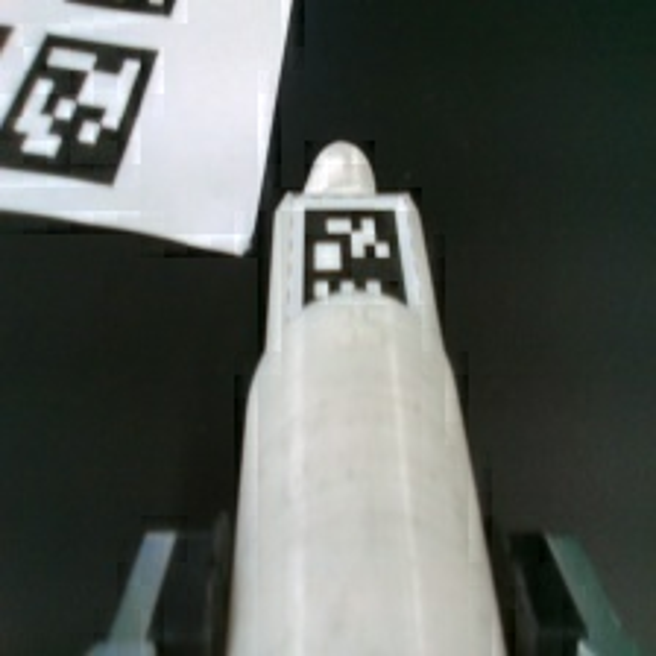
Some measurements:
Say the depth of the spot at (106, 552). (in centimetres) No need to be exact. I'd estimate 11 centimetres.
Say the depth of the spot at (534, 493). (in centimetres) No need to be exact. I'd estimate 12 centimetres.
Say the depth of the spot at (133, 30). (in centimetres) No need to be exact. I'd estimate 19 centimetres.
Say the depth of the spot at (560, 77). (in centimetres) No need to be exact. I'd estimate 20 centimetres.
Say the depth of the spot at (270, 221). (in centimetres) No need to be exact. I'd estimate 16 centimetres.
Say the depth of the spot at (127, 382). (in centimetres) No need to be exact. I'd estimate 13 centimetres.
